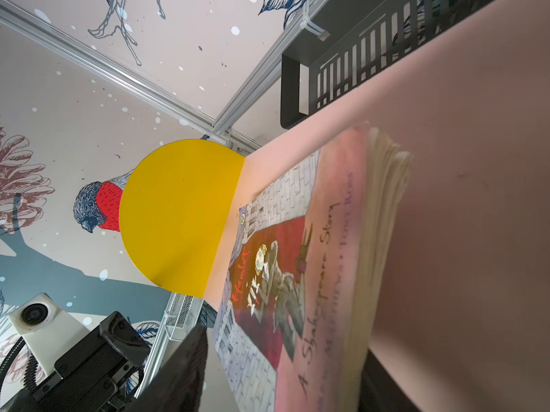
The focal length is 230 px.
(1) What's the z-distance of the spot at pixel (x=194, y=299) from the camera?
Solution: About 608 millimetres.
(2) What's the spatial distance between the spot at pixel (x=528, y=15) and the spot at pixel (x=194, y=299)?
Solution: About 675 millimetres.
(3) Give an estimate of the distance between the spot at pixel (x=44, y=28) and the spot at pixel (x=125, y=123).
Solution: About 231 millimetres.
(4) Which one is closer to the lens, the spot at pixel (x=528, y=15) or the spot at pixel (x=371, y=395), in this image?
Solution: The spot at pixel (x=371, y=395).
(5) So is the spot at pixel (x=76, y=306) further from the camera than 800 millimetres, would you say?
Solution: No.
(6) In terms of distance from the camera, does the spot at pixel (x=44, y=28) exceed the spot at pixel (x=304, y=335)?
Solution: Yes.
